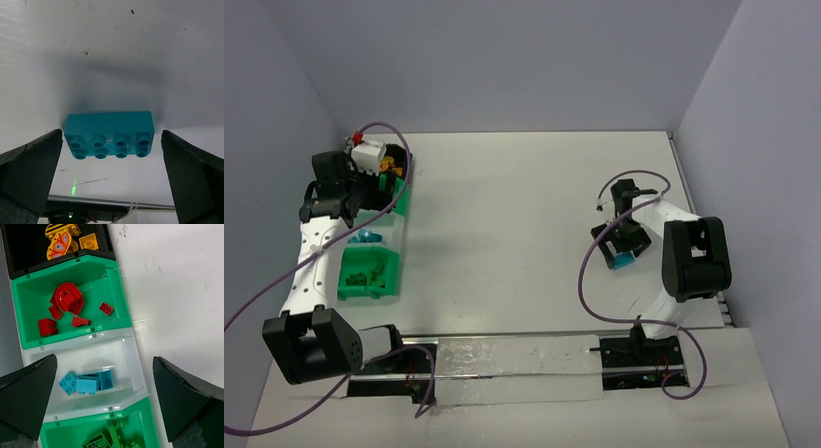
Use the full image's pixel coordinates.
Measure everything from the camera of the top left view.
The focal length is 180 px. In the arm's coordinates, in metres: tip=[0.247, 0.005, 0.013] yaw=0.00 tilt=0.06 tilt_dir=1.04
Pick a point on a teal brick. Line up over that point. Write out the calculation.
Teal brick: at (108, 125)
Spot straight below the gripper: (110, 133)
Error right in the image ≈ -0.001 m
Error up in the image ≈ 0.018 m
Image right, in the arm's axes = (cos(yaw), sin(yaw)) = (cos(0.00), sin(0.00)) = (1.000, 0.000)
Image up, in the arm's axes = (-sin(yaw), cos(yaw)) = (0.000, 1.000)
Move = error right × image right + error up × image up = -0.001 × (1.000, 0.000) + 0.018 × (0.000, 1.000) = (-0.001, 0.018) m
Target = tip + move = (0.247, 0.005) + (-0.001, 0.018) = (0.246, 0.023) m
Length of the move = √((-0.001)² + 0.018²) = 0.018 m
Lined up before moving (within 0.02 m)? 0.018 < 0.02, so yes
